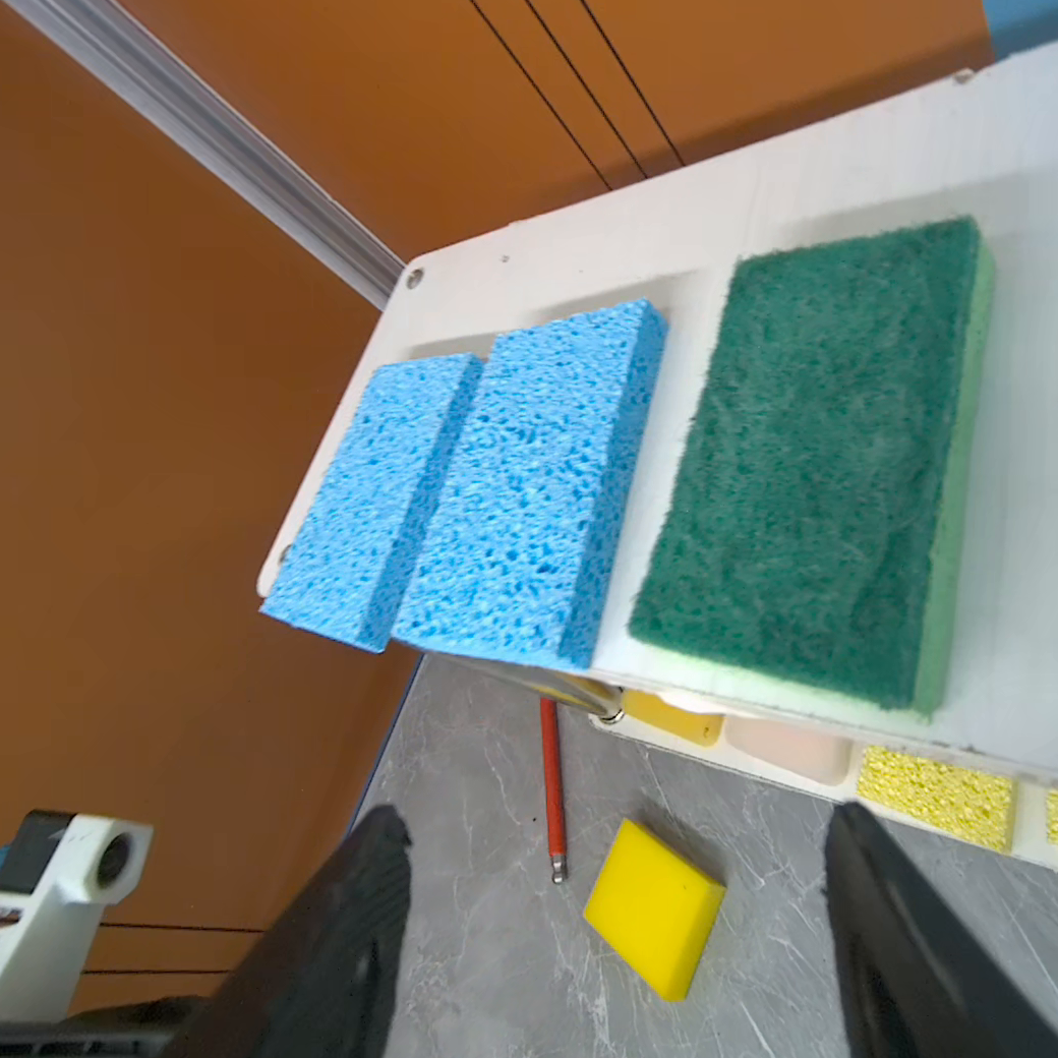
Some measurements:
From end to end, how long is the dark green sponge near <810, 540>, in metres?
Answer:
0.114 m
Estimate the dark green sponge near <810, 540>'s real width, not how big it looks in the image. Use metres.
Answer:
0.071 m
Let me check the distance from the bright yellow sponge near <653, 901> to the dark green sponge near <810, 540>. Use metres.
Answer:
0.426 m
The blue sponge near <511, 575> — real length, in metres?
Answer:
0.120 m
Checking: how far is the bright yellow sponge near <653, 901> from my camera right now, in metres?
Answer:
0.482 m
